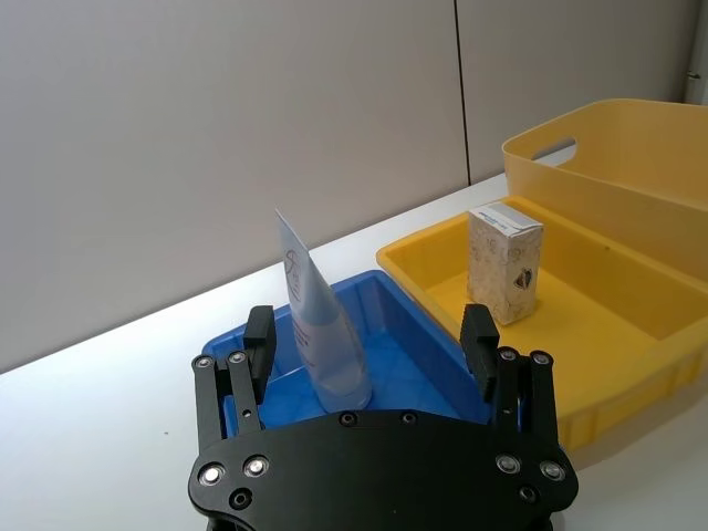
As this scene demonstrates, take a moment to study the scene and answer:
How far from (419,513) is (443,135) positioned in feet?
1.779

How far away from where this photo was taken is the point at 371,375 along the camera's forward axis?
0.377 metres

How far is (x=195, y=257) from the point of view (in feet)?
1.691

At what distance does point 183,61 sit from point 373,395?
0.357 m

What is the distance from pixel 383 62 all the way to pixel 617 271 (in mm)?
333

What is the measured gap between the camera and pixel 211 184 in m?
0.482

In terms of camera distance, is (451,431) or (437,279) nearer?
(451,431)

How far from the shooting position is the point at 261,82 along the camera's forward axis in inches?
17.88

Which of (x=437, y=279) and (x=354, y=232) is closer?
(x=437, y=279)

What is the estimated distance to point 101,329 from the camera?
1.673 ft

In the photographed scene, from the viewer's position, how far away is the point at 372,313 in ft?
1.343

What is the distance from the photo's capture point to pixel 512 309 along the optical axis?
1.273 ft

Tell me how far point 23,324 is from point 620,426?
572 mm

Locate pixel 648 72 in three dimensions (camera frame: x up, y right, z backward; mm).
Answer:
(304, 463, -675)

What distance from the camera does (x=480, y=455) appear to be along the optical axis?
11.4 centimetres

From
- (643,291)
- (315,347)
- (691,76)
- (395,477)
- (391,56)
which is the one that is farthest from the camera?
(691,76)

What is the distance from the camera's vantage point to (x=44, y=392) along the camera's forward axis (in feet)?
1.486

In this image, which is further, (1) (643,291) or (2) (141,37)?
(2) (141,37)

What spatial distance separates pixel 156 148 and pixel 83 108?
0.070 metres

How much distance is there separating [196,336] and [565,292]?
389mm

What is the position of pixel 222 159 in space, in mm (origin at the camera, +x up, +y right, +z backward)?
(117, -142, -475)

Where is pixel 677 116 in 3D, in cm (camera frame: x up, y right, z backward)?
(15.5, 33.6, -44.6)

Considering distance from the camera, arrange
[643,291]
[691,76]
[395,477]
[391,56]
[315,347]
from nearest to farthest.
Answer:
1. [395,477]
2. [315,347]
3. [643,291]
4. [391,56]
5. [691,76]
